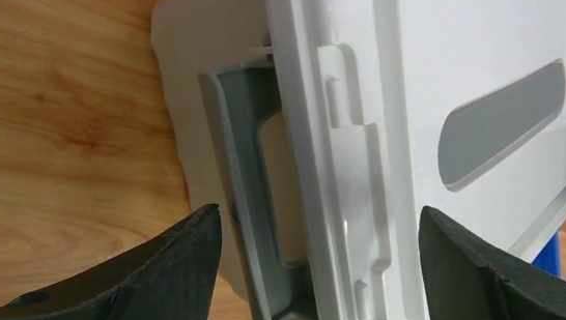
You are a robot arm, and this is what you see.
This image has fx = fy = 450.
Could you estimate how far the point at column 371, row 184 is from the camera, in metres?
0.15 metres
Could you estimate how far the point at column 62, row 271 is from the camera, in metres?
0.24 metres
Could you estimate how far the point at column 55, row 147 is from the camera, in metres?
0.23 metres
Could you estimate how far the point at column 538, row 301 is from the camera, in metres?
0.07 metres
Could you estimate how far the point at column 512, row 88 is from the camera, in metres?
0.22 metres
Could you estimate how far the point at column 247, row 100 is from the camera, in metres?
0.16 metres
